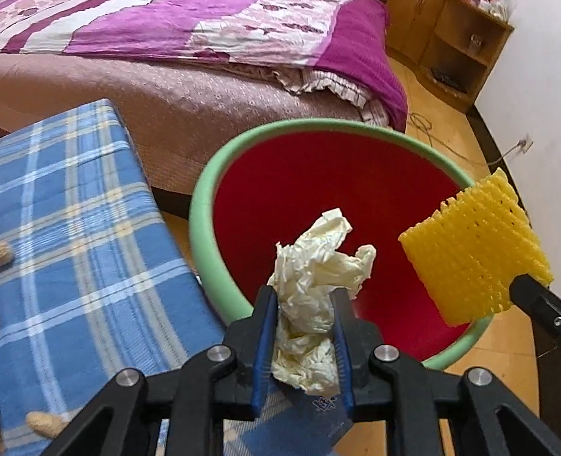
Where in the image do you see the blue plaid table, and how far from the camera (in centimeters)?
(62, 206), 20.5 centimeters

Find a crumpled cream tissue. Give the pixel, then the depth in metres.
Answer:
(316, 266), 0.113 metres

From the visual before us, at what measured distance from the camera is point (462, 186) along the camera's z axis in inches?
9.79

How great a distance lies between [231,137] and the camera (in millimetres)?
580

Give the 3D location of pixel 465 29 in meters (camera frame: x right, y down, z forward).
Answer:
(1.376, -1.513, 1.649)

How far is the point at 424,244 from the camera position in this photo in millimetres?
182

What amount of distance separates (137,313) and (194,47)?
1.951ft

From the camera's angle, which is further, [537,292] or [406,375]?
[537,292]

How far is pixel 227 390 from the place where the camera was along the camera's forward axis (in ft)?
0.229

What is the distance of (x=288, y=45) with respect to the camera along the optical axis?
53.5cm

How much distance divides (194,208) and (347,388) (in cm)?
14.7

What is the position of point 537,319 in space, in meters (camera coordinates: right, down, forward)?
(0.134, 0.051, 0.115)

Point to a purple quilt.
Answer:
(191,16)

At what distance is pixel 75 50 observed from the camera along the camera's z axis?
590 mm

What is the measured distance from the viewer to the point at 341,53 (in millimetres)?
521

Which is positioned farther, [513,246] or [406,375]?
[513,246]

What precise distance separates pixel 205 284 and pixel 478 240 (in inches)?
6.28

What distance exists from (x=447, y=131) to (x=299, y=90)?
4.900 ft

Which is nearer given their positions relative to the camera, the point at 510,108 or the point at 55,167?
the point at 55,167

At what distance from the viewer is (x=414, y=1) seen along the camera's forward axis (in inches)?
72.56
